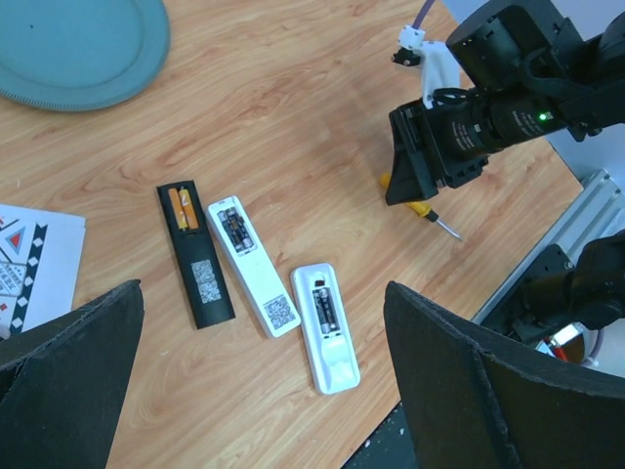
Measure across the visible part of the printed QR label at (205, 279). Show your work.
Physical span ≈ 4.1 cm
Opposite edges: (200, 261), (212, 301)
Span in the image = √((212 − 200)² + (301 − 261)²) = 42 px
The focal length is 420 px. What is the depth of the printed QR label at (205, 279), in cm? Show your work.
Depth = focal length × physical span ÷ span in the image = 420 × 4.1 ÷ 42 = 41.0 cm
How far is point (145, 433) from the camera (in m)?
0.37
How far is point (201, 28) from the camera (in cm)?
50.9
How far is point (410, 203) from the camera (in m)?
0.53
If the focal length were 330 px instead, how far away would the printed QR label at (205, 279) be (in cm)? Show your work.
Depth = focal length × physical span ÷ span in the image = 330 × 4.1 ÷ 42 = 32.2 cm
